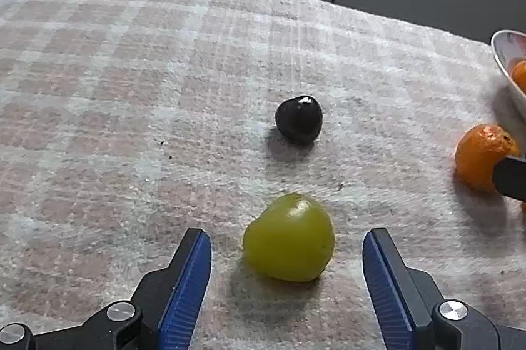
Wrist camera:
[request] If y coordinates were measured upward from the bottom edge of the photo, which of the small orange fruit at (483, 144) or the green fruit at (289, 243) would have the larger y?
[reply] the small orange fruit
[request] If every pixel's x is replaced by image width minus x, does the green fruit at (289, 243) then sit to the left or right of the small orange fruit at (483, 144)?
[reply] right
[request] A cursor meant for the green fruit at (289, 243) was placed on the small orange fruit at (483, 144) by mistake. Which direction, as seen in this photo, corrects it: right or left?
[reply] left
